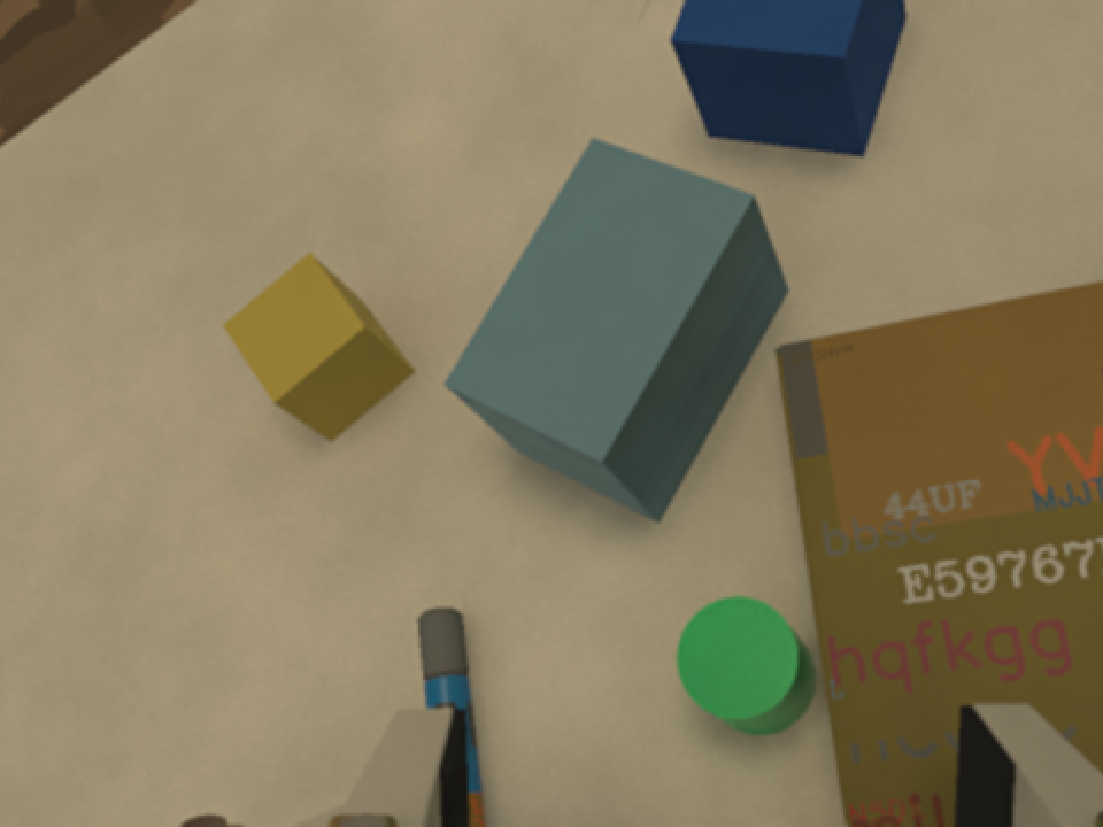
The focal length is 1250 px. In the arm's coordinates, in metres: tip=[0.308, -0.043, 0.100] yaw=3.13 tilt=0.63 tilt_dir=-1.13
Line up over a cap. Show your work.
Cap: pixel (745, 665)
Where the gripper would land, going straight down: (784, 811)
Offset right in the picture ≈ -0.001 m
Offset up in the picture ≈ 0.021 m
Picture right, in the arm's axes = (cos(yaw), sin(yaw)) = (cos(3.13), sin(3.13)) = (-1.000, 0.012)
Picture up, in the arm's axes = (-sin(yaw), cos(yaw)) = (-0.012, -1.000)
Move = offset right * picture right + offset up * picture up = -0.001 * (-1.000, 0.012) + 0.021 * (-0.012, -1.000) = (0.001, -0.021) m
New position = tip + move = (0.308, -0.043) + (0.001, -0.021) = (0.309, -0.064) m
Distance to move = sqrt(0.001^2 + (-0.021)^2) = 0.021 m
Lined up before moving (within 0.02 m)? 0.021 >= 0.02, so no
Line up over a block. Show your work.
Block: pixel (626, 327)
Where the gripper would land, going straight down: (784, 811)
Offset right in the picture ≈ -0.016 m
Offset up in the picture ≈ 0.074 m
Picture right, in the arm's axes = (cos(yaw), sin(yaw)) = (cos(3.13), sin(3.13)) = (-1.000, 0.012)
Picture up, in the arm's axes = (-sin(yaw), cos(yaw)) = (-0.012, -1.000)
Move = offset right * picture right + offset up * picture up = -0.016 * (-1.000, 0.012) + 0.074 * (-0.012, -1.000) = (0.015, -0.074) m
New position = tip + move = (0.308, -0.043) + (0.015, -0.074) = (0.323, -0.117) m
Distance to move = sqrt(0.015^2 + (-0.074)^2) = 0.076 m
Lined up before moving (within 0.02 m)? 0.076 >= 0.02, so no
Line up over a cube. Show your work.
Cube: pixel (789, 67)
Where the gripper would land, going straight down: (784, 811)
Offset right in the picture ≈ 0.013 m
Offset up in the picture ≈ 0.123 m
Picture right, in the arm's axes = (cos(yaw), sin(yaw)) = (cos(3.13), sin(3.13)) = (-1.000, 0.012)
Picture up, in the arm's axes = (-sin(yaw), cos(yaw)) = (-0.012, -1.000)
Move = offset right * picture right + offset up * picture up = 0.013 * (-1.000, 0.012) + 0.123 * (-0.012, -1.000) = (-0.014, -0.123) m
New position = tip + move = (0.308, -0.043) + (-0.014, -0.123) = (0.294, -0.166) m
Distance to move = sqrt((-0.014)^2 + (-0.123)^2) = 0.124 m
Lined up before moving (within 0.02 m)? 0.124 >= 0.02, so no
